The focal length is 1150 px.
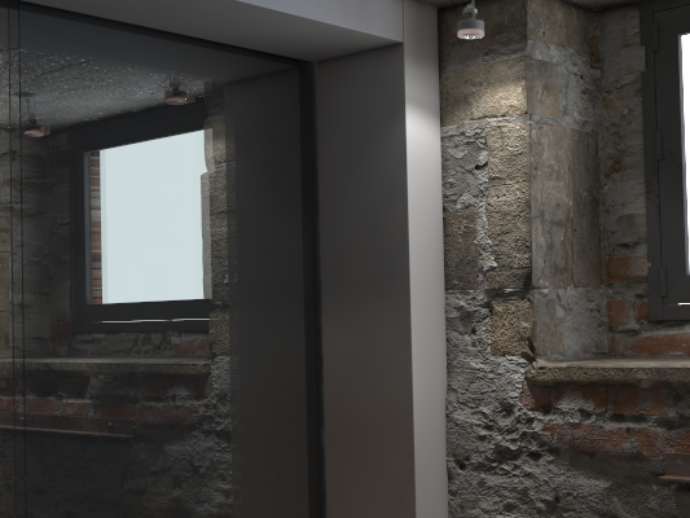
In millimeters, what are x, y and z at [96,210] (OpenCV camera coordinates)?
(-640, -125, 3038)

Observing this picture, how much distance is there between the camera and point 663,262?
3319 mm

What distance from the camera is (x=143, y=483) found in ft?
10.1

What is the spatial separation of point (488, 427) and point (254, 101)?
1.18 metres

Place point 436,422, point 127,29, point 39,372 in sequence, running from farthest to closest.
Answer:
point 436,422
point 127,29
point 39,372

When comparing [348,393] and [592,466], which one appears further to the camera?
[348,393]

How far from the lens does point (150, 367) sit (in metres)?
3.13

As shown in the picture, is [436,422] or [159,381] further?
[436,422]

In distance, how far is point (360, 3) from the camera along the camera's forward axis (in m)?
3.23

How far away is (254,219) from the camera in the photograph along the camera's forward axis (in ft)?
11.2

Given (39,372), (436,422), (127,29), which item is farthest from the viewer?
(436,422)

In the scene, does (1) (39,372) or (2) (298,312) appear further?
(2) (298,312)

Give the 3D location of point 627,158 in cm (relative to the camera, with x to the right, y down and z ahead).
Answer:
(85, -30, 343)

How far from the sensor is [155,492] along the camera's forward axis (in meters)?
3.12

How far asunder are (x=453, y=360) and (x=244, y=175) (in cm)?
82

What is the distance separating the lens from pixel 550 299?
328 centimetres

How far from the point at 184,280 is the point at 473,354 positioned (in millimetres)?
855

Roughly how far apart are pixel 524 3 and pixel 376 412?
4.16 ft

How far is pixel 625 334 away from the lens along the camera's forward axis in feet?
11.2

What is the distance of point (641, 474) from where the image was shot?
9.63ft

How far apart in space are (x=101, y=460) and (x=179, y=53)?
1.13m

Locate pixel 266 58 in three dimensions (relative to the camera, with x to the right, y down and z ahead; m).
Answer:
(-0.23, -0.60, 3.49)

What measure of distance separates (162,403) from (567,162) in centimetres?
134
